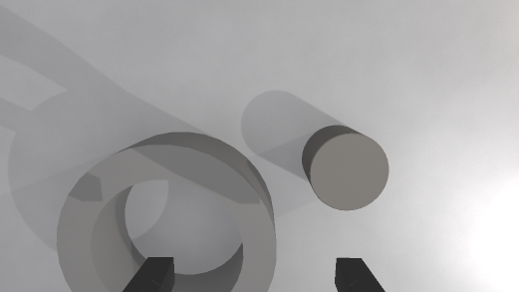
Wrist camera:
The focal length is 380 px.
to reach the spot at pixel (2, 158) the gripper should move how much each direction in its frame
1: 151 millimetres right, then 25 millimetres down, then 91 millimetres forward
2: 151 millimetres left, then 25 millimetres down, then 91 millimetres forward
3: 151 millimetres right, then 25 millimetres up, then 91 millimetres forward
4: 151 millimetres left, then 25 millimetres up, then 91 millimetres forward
4: 151 millimetres left, then 25 millimetres up, then 91 millimetres forward

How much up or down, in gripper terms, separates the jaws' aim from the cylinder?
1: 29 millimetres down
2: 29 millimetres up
2: 29 millimetres up

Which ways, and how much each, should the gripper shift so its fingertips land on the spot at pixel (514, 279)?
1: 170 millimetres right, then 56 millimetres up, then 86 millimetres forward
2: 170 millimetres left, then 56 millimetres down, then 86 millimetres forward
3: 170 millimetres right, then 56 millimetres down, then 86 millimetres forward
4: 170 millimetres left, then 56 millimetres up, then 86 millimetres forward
3: 170 millimetres right, then 56 millimetres down, then 86 millimetres forward

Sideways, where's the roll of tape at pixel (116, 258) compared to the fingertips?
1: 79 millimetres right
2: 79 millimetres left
2: 79 millimetres left

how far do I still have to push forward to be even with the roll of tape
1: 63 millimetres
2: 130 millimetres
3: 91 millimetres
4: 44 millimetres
1: 63 millimetres

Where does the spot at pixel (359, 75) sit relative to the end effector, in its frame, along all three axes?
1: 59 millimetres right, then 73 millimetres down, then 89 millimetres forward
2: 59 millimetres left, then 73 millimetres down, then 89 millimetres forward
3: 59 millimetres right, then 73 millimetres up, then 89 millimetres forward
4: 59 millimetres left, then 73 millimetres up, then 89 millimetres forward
3: 59 millimetres right, then 73 millimetres up, then 89 millimetres forward

